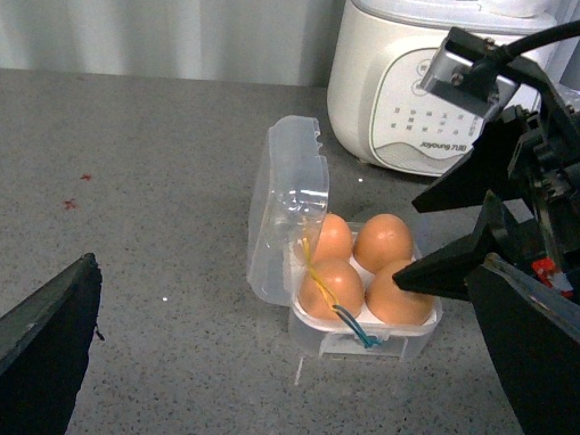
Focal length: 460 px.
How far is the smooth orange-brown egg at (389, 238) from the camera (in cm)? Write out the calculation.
True size ≈ 4.2 cm
Edges: (354, 252), (409, 231)
Size in pixels = √((409 - 354)² + (252 - 231)²) = 59 px
Distance from the camera = focal length · true size / size in pixels = 460 · 4.2 / 59 = 32.7 cm
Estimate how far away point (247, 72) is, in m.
0.699
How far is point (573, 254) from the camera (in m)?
0.189
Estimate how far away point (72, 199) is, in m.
0.436
